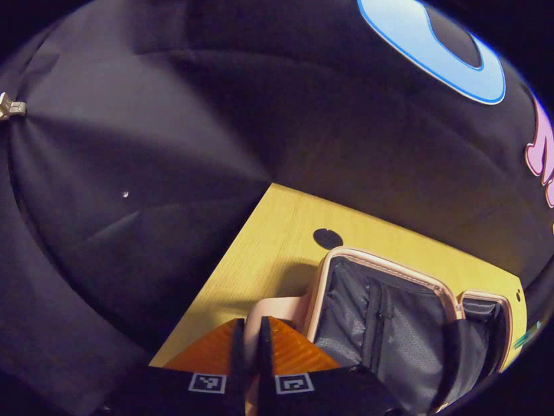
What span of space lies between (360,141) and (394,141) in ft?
0.161

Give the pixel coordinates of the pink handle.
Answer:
(275,311)

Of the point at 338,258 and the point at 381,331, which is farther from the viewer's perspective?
the point at 338,258

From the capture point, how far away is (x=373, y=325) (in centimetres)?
14.6

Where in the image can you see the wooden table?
[267, 245]

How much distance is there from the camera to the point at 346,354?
122 millimetres

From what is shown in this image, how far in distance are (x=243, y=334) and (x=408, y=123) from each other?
31.2 cm

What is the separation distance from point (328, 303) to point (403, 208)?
27.0cm

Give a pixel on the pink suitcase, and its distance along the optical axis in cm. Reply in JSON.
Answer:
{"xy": [388, 312], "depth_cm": 15.7}

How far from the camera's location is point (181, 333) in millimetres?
136

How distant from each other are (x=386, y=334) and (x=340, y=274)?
0.262 ft

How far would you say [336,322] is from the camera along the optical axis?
142mm

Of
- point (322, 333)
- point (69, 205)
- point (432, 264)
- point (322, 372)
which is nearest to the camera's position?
point (322, 372)

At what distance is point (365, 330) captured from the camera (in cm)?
14.2

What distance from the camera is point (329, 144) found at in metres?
0.286

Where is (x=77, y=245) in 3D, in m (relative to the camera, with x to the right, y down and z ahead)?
(-0.298, 0.058, 0.213)

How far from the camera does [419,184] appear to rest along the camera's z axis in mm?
287

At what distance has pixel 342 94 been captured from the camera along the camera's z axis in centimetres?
22.3

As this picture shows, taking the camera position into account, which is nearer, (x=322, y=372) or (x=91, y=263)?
(x=322, y=372)

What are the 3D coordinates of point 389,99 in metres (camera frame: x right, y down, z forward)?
(0.144, -0.154, 0.207)
